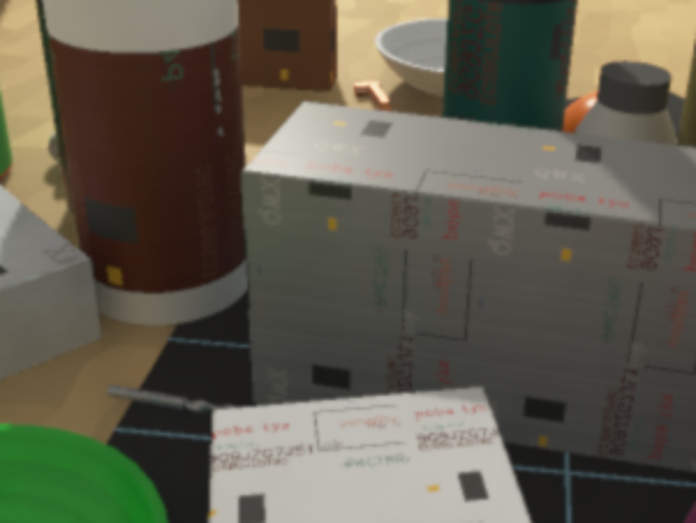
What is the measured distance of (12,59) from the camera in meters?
0.675

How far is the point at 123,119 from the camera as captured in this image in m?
0.351

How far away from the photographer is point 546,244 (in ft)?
0.947

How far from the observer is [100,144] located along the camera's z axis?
359 mm

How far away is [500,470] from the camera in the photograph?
0.780 ft

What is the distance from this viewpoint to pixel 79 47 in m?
0.342

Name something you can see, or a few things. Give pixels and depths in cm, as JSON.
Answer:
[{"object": "box", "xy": [287, 28], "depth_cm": 61.0}]

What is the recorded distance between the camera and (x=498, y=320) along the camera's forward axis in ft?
1.009

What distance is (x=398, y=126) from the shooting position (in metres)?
0.337
